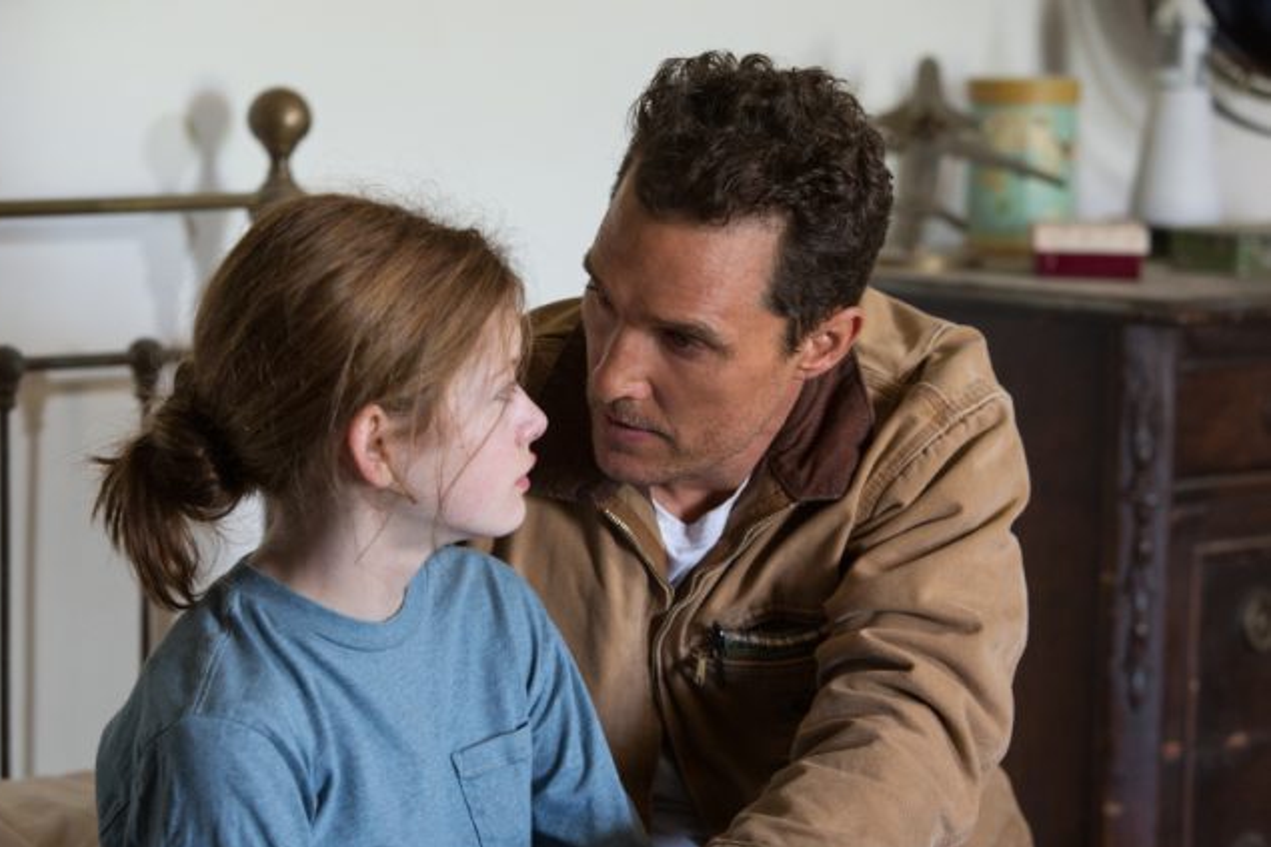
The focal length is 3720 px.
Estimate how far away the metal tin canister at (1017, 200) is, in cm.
375.0
